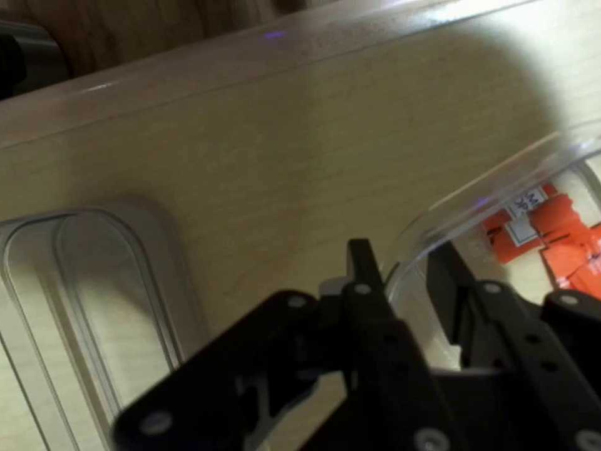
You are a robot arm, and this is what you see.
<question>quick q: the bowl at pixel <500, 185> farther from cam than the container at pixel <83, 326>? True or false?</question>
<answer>False</answer>
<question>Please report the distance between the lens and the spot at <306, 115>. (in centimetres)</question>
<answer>23.3 centimetres</answer>
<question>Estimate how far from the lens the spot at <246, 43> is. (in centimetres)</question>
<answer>22.9 centimetres</answer>
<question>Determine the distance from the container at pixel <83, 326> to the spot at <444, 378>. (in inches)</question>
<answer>9.9 inches</answer>
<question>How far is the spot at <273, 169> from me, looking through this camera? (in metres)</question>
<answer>0.242 metres</answer>
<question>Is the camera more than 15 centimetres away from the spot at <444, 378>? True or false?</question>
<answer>False</answer>
